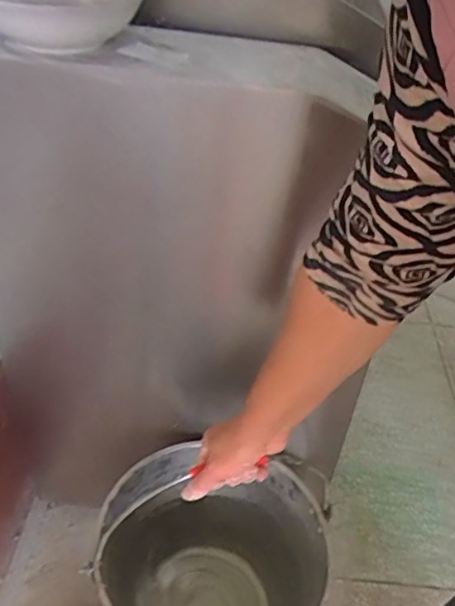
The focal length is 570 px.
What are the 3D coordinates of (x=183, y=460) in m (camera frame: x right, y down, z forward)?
(-0.070, 0.249, 0.911)

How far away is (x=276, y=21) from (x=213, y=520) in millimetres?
789

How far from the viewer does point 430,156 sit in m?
0.286

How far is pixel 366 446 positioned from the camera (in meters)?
1.361

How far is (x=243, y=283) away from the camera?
1.029 meters

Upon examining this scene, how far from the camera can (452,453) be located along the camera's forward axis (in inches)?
53.79

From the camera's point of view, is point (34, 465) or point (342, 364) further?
point (34, 465)

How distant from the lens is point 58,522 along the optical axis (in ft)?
3.829

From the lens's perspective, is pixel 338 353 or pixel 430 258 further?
pixel 338 353

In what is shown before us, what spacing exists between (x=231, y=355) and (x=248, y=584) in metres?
0.389

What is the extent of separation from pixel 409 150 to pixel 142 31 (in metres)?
0.471

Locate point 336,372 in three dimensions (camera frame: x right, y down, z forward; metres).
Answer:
(0.101, 0.064, 0.529)

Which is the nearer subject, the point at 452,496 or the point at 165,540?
the point at 165,540

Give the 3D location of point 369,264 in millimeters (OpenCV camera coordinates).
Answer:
(97, -27, 391)

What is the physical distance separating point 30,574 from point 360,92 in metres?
1.025

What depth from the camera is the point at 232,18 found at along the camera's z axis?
755 mm

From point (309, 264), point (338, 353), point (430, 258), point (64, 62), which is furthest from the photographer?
point (64, 62)

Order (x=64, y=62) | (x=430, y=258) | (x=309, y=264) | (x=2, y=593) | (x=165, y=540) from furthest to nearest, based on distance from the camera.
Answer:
(x=2, y=593) → (x=165, y=540) → (x=64, y=62) → (x=309, y=264) → (x=430, y=258)

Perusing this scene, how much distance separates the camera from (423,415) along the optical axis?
4.742 feet

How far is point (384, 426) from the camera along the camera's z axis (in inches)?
55.34

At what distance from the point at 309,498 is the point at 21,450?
53.4 centimetres

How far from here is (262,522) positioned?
1.004 metres

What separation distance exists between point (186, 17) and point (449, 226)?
54.8cm
